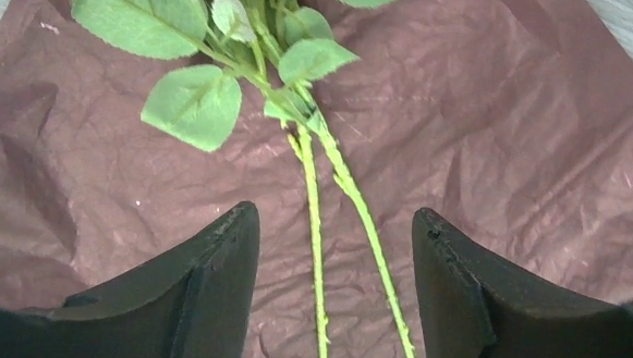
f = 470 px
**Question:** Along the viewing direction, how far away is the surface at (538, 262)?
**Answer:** The camera is 29.0 centimetres from the surface at (538, 262).

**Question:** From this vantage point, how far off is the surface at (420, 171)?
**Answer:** That's 24.5 centimetres.

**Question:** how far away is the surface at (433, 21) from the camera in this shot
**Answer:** The camera is 20.1 centimetres from the surface at (433, 21).

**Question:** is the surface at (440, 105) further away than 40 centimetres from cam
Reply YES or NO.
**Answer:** NO.

